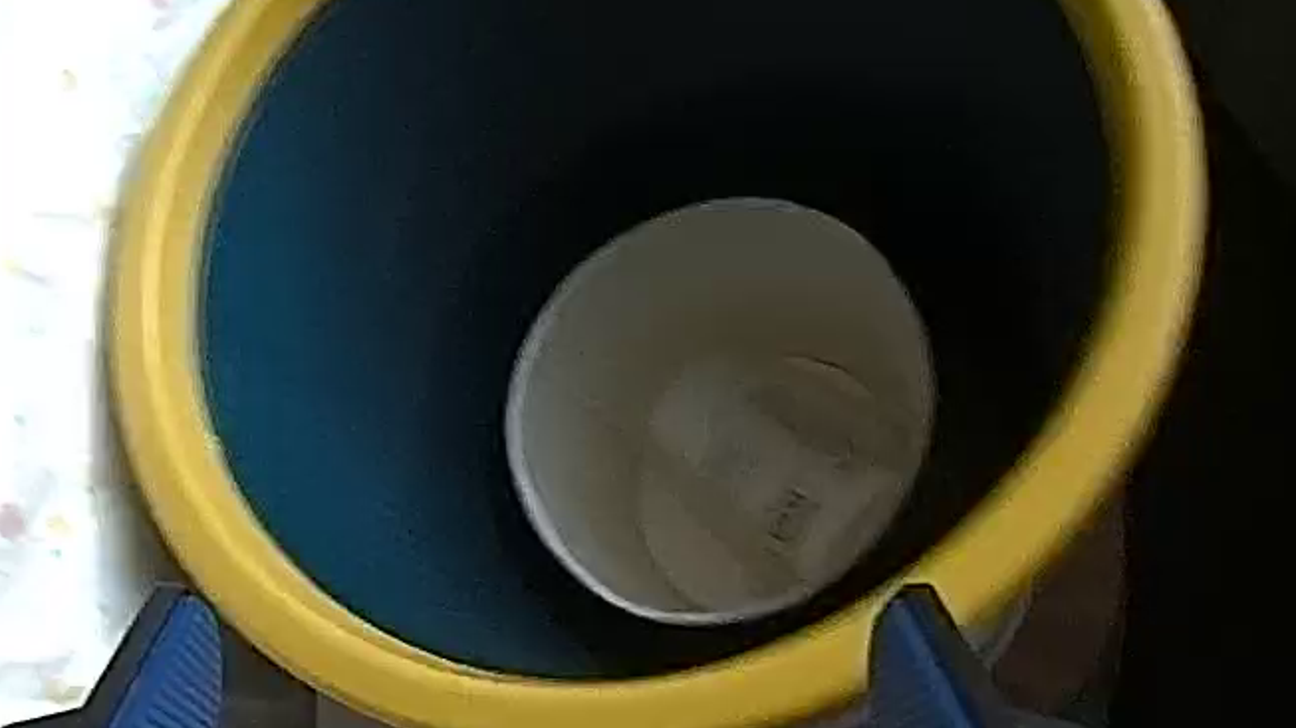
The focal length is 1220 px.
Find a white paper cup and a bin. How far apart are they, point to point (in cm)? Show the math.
White paper cup: at (725, 417), depth ≈ 39.8 cm
Bin: at (655, 258), depth ≈ 39.0 cm
Gap in the image plane ≈ 5.7 cm
Depth gap = 39.8 − 39.0 = 0.8 cm
Total distance = √(gap in the image plane² + depth gap²) = √(5.7² + 0.8²) = 5.8 cm
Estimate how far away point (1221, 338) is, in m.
0.74
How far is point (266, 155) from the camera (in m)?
0.30
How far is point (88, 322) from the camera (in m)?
0.26
